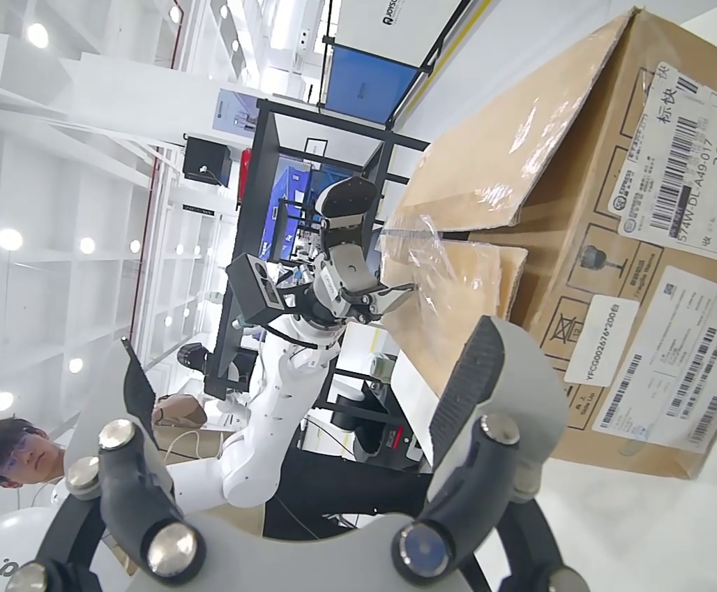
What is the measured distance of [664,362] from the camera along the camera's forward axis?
0.675 feet

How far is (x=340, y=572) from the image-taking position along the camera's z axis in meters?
0.057

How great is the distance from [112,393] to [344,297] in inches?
10.03

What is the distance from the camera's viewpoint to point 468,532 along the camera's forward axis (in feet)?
0.203

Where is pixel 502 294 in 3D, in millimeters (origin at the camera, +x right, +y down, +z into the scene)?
(75, 2, 189)

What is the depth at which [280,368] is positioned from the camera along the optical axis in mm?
446

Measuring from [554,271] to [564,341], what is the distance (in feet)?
0.130

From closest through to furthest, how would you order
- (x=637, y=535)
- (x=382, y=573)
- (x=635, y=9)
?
(x=382, y=573) → (x=635, y=9) → (x=637, y=535)

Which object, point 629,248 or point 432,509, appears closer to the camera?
point 432,509

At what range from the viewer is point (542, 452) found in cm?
8.0

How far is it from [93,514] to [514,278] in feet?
0.612

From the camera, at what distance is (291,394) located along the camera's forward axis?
18.53 inches

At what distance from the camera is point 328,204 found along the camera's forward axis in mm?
317

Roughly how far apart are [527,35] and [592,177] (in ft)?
7.244

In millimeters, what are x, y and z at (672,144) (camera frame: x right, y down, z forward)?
(158, -75, 179)

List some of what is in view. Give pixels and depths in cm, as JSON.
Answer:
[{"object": "box", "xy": [632, 229], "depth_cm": 18.4}]

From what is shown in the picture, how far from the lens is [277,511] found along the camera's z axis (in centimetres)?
90.9
